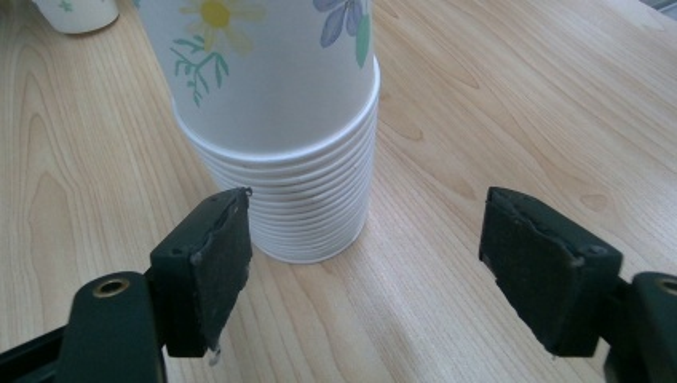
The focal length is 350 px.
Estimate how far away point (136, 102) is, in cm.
24.9
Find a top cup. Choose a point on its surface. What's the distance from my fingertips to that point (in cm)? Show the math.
Where the fingertips would meet: pixel (365, 211), depth: about 11.2 cm
Top cup: pixel (267, 61), depth: about 8.0 cm
Forward = object depth - fingertip depth = 8.0 - 11.2 = -3.2 cm
Right of the fingertips: about -2.5 cm
Down from the fingertips: about -3.6 cm
Distance = sqrt(forward^2 + right^2 + down^2) = sqrt((-3.2)^2 + (-2.5)^2 + (-3.6)^2) = 5.4 cm
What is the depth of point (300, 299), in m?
0.176
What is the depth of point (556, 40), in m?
0.271
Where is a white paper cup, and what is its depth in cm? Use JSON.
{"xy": [75, 16], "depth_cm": 27.9}
